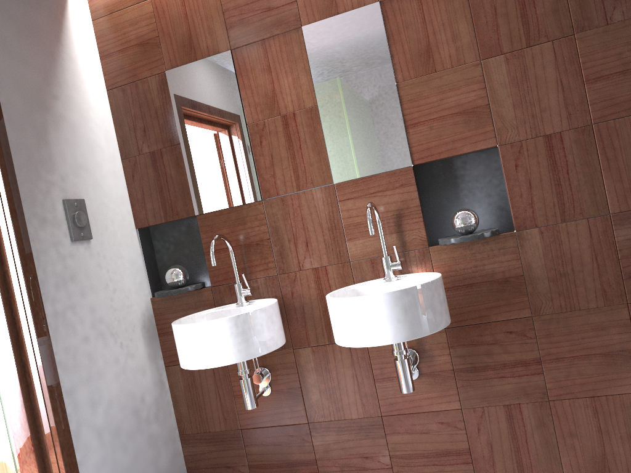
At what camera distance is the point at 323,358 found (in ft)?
7.37

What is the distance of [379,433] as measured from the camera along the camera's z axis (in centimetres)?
220

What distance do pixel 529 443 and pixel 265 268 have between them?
122cm

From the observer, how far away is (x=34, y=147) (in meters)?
1.99

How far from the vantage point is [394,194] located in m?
2.12

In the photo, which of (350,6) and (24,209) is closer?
(24,209)

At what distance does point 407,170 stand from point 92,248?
4.19 feet

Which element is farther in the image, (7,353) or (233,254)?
(233,254)

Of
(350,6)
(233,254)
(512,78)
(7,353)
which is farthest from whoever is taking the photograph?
(233,254)

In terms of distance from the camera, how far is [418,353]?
84.0 inches

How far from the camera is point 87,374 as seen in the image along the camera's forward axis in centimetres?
202

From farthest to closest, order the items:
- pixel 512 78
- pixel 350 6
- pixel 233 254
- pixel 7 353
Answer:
1. pixel 233 254
2. pixel 350 6
3. pixel 512 78
4. pixel 7 353

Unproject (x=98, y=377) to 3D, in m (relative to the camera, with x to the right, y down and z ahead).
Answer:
(-0.82, 0.53, 2.07)

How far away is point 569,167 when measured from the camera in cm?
193

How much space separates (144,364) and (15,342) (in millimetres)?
603

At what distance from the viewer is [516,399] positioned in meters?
2.04

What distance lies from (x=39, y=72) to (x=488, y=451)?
2.24m

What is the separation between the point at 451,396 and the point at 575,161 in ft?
3.22

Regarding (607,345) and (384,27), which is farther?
(384,27)

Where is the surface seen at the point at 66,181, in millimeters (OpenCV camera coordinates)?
(-959, -210, 2108)

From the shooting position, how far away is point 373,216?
214cm

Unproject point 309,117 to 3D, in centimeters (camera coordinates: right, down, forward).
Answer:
(-3, -48, 219)

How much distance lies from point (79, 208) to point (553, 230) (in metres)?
1.78
